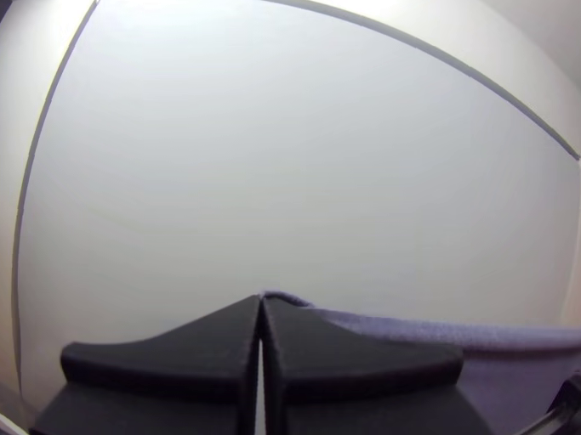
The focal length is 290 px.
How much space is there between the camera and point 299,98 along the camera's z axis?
0.398 metres

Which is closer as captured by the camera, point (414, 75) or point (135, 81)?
point (135, 81)

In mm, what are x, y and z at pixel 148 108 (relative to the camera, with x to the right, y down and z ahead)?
(-196, -157, 360)

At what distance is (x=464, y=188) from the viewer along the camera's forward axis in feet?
1.443

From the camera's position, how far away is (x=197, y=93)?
0.373 m

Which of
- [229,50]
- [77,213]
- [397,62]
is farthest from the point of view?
[397,62]

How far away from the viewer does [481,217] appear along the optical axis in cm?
44.5

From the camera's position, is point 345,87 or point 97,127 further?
point 345,87

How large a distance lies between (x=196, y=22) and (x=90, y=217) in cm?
34.2

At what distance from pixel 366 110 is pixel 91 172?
414 mm

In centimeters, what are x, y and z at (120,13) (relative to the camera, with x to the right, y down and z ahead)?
(-27.7, -35.7, 34.8)

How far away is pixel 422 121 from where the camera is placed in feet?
1.414

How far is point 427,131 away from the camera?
1.416 feet

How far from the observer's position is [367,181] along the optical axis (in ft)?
1.346

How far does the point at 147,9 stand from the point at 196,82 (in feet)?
0.617

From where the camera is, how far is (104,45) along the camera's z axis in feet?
1.128

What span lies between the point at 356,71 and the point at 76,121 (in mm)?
438

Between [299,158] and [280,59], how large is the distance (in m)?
0.158

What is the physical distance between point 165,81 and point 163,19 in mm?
127

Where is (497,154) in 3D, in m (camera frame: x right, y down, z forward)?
(0.405, -0.124, 0.458)

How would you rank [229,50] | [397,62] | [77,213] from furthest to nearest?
[397,62]
[229,50]
[77,213]

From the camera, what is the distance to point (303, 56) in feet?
1.320
